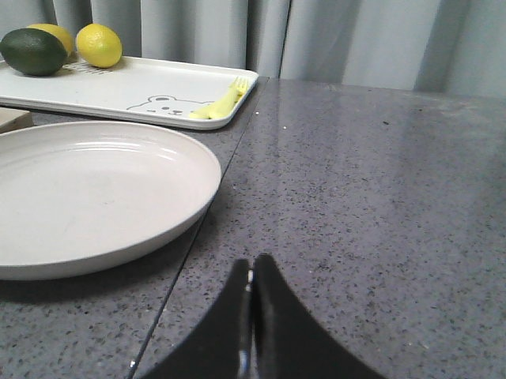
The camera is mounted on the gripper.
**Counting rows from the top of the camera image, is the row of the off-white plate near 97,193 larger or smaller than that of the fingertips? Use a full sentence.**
The row number is smaller for the off-white plate near 97,193.

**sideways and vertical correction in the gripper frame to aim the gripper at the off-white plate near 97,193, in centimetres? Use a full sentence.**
To center the off-white plate near 97,193 on the tool axis, the gripper moves 11.8 cm left and 4.0 cm down.

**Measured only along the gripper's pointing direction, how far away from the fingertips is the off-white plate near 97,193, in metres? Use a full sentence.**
Along where the gripper points, the separation between its tips and the off-white plate near 97,193 is 0.170 m.

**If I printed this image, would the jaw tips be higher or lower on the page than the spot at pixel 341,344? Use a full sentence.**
In the image, the jaw tips appear higher than the spot at pixel 341,344.

